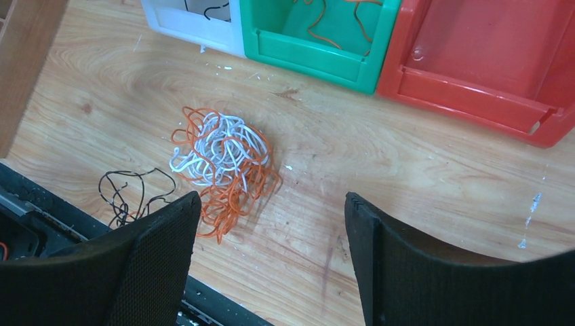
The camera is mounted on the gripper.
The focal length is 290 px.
[request] Suppose a toy car drives from the wooden organiser near x=30, y=17 straight to the photo's left side. Does it have to cross the middle of the photo?
A: no B: yes
[reply] A
[request] After flipping this image so top swaps with bottom, is the white bin near x=176, y=18 on the right or left?
A: left B: right
[reply] A
